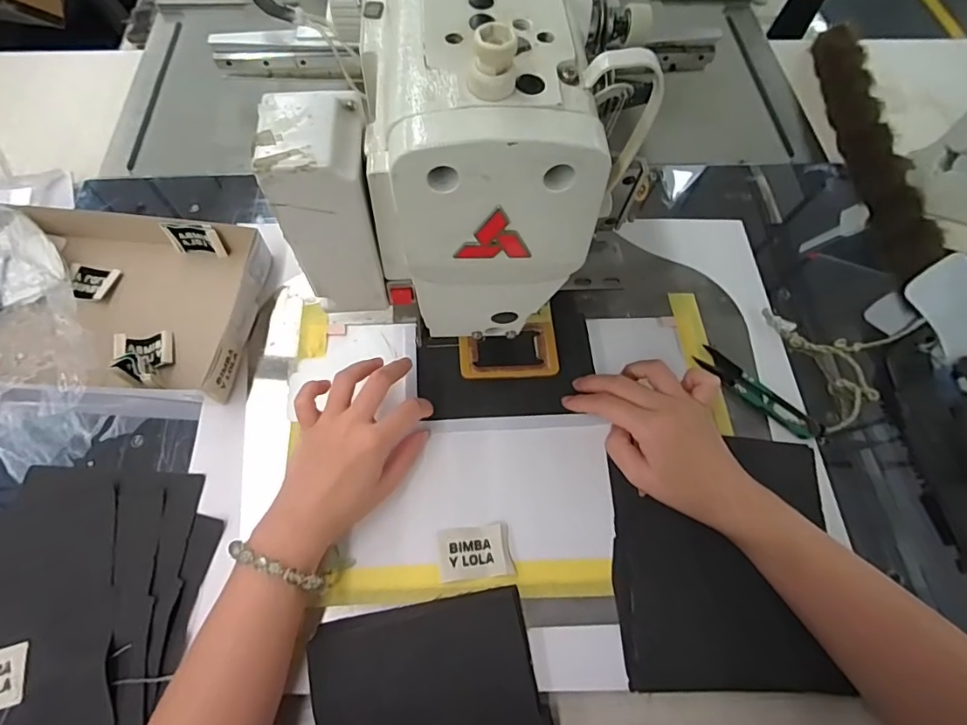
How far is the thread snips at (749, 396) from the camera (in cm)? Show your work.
Edge pixels: (694, 356), (810, 439)
Real size ≈ 12.0 cm
Size in pixels = √((810 - 694)² + (439 - 356)²) = 143 px
Focal length ≈ 500 px
Distance from the camera = focal length × real size / size in pixels = 500 × 12.0 / 143 = 42.0 cm
